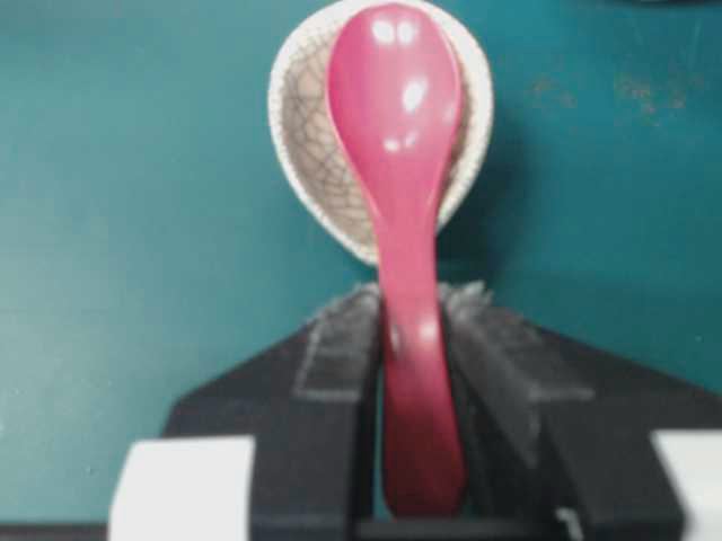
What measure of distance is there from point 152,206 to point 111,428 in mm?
68

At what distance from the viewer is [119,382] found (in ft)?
0.637

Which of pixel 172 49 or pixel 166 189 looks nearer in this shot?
pixel 166 189

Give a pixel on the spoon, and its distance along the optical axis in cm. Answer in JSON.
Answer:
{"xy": [397, 114], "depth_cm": 19.7}

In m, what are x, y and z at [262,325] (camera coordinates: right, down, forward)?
(-0.026, 0.012, 0.201)

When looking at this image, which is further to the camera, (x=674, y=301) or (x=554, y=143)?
(x=554, y=143)

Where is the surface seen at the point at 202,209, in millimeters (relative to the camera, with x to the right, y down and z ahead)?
(-46, -22, 219)

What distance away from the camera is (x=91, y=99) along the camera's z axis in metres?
0.239

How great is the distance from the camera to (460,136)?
20.3 centimetres

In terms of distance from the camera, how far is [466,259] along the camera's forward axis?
209mm

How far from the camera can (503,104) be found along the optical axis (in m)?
0.234

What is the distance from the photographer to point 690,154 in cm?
22.4

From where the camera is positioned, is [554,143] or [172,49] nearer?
[554,143]

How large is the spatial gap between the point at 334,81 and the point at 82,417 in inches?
4.40

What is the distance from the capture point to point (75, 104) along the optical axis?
23.9 cm

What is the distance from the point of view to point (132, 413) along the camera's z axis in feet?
0.623

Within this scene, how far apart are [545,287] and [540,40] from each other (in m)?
0.094

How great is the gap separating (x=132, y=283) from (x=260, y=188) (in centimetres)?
4.7
